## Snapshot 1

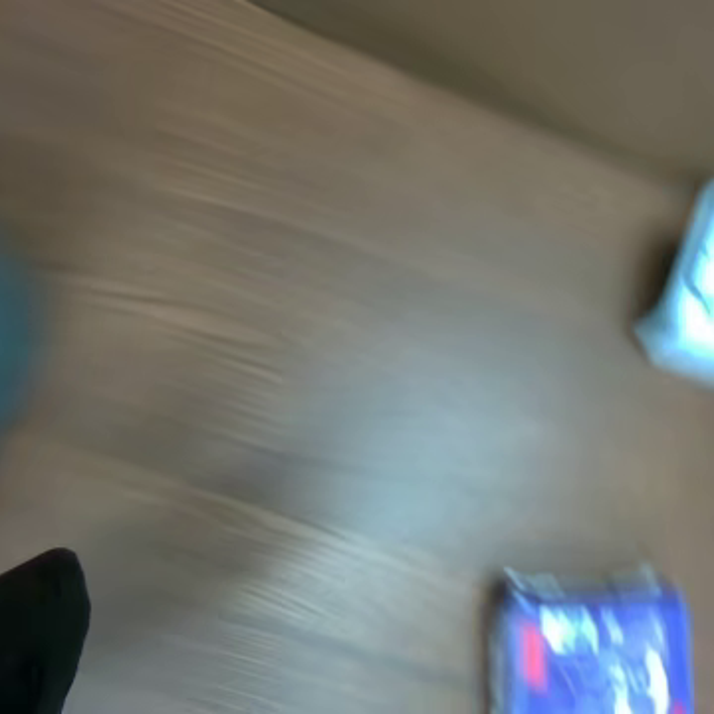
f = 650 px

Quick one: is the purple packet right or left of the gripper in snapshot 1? right
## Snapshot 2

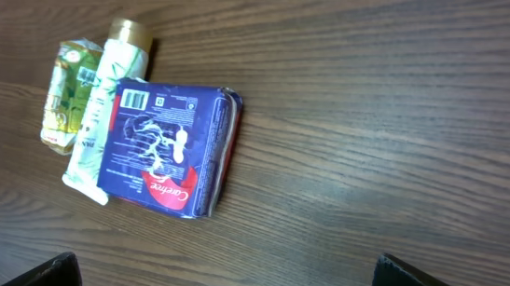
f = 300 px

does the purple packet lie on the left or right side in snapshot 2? left
